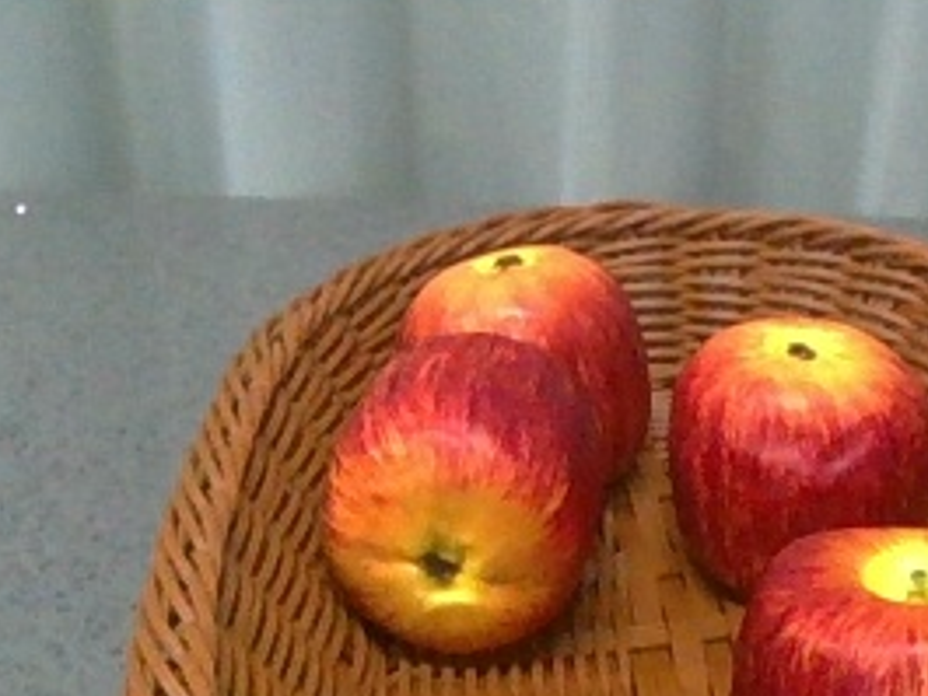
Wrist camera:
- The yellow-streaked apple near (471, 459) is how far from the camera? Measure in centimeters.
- That's 30.6 cm.
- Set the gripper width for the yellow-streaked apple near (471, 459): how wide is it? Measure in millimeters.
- Looks like 64 mm.
